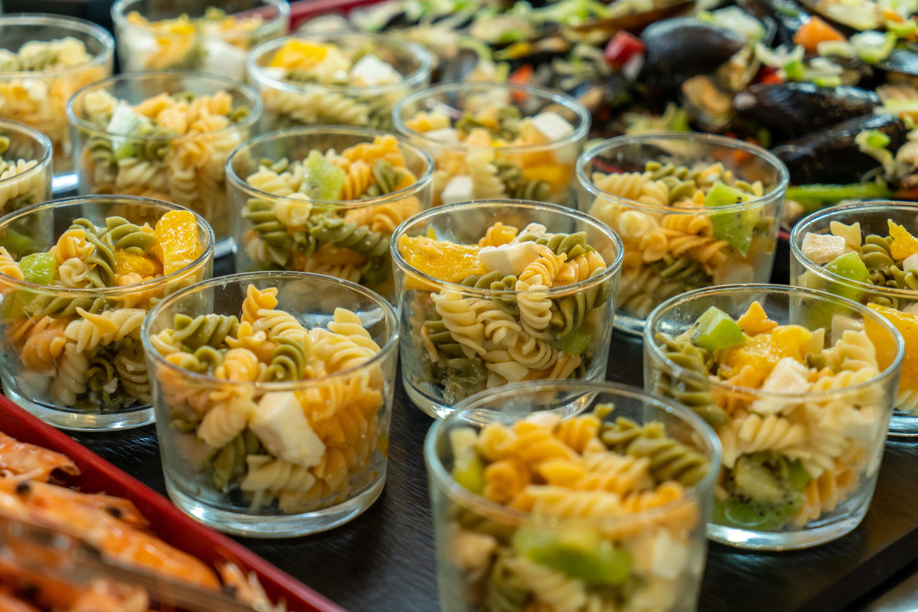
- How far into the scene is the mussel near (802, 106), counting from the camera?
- Approx. 67.2 cm
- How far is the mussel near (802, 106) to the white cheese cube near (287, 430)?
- Approx. 33.5 cm
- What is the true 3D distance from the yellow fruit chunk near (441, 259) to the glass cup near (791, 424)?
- Approx. 13.8 cm
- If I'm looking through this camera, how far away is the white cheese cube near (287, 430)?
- Approx. 44.1 cm
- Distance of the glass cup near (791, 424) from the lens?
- Approx. 44.3 cm
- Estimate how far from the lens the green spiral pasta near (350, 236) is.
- Approx. 56.0 cm
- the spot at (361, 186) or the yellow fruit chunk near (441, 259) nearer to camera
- The yellow fruit chunk near (441, 259)
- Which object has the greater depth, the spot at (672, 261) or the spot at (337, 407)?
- The spot at (672, 261)
